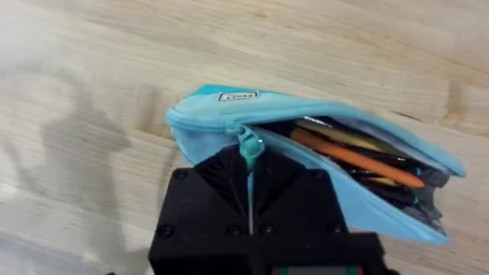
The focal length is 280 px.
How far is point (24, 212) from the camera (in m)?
0.276
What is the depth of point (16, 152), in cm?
27.9
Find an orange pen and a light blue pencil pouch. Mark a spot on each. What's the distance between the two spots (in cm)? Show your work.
Orange pen: pixel (328, 148), depth ≈ 23.1 cm
Light blue pencil pouch: pixel (216, 118), depth ≈ 20.5 cm
Offset across the image ≈ 9.3 cm
Depth offset = 23.1 - 20.5 = 2.6 cm
Total distance = √(offset across the image² + depth offset²) = √(9.3² + 2.6²) = 9.7 cm
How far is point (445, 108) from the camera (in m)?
0.273
